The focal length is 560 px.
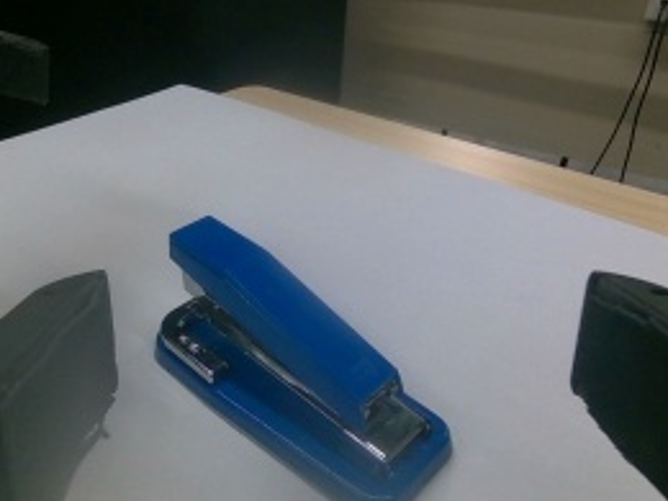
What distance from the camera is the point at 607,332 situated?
0.09 m

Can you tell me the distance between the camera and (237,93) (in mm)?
633

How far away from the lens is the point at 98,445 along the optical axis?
0.690 feet

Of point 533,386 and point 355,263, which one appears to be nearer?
point 533,386

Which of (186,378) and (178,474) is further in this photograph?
(186,378)

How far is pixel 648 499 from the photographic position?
19.8cm

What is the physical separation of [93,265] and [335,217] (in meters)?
0.15

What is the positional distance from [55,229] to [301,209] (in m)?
0.16

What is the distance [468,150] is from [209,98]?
0.26m

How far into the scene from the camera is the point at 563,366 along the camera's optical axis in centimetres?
25.3

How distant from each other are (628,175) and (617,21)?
36.0 cm

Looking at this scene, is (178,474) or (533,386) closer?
(178,474)

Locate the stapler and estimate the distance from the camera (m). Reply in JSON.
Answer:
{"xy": [299, 360], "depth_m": 0.200}

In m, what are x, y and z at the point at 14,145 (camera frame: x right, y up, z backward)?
(-0.279, 0.092, -0.466)

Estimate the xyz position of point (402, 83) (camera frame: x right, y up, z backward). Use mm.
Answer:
(188, 470, -1600)

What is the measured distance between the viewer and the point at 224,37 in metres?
0.99

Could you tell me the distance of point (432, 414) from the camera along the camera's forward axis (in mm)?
215

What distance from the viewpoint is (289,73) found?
46.67 inches
